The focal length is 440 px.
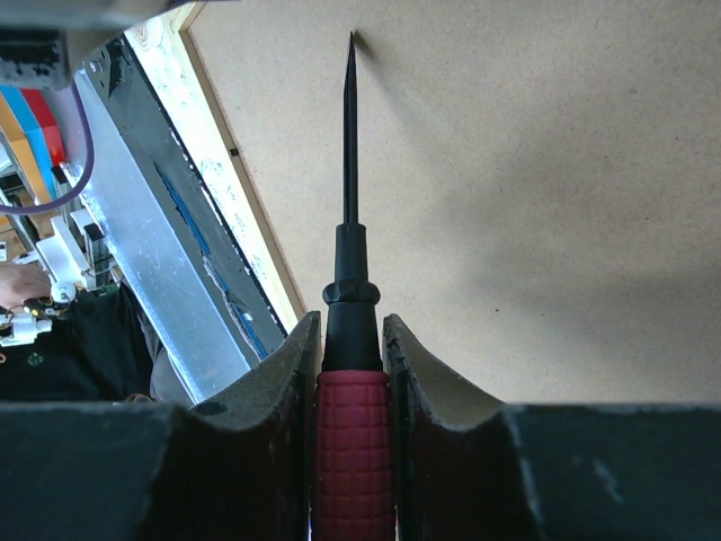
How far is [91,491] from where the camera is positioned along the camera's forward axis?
0.100ft

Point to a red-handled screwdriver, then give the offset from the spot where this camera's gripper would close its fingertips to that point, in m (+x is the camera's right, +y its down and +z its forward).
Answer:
(350,225), offset (0.000, -0.031, -0.020)

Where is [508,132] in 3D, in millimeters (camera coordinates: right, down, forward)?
(42, -39, 122)

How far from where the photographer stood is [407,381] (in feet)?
0.302

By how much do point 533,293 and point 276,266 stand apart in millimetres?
166

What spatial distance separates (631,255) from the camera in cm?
11.2

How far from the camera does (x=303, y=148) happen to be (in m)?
0.198

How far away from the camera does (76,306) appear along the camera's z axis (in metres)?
1.012

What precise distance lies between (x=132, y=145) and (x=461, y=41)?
369 millimetres

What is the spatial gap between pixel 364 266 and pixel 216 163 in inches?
8.00

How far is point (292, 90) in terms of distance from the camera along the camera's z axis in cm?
18.5

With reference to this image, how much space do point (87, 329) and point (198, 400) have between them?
17.14 inches

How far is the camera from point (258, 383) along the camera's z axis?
0.090 meters

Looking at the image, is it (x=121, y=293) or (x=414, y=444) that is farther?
(x=121, y=293)

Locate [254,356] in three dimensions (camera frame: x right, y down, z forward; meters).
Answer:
(-0.097, 0.078, 0.408)

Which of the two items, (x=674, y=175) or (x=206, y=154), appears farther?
(x=206, y=154)

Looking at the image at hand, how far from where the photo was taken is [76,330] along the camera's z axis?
39.55 inches

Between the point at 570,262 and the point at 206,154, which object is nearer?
the point at 570,262
